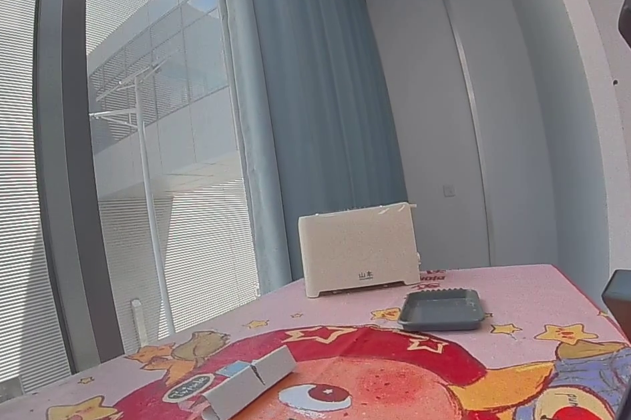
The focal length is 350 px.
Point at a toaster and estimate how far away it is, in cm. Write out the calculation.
Pixel: (358, 248)
Opposite edges: (302, 257), (415, 242)
Span in pixels = sqrt((415 - 302)^2 + (257 - 242)^2) = 114 px
Actual span: about 22.0 cm
Depth = focal length * actual span / span in pixels = 350 * 22.0 / 114 = 67.5 cm
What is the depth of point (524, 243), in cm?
221.6
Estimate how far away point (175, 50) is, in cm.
106.8
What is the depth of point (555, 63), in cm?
145.5
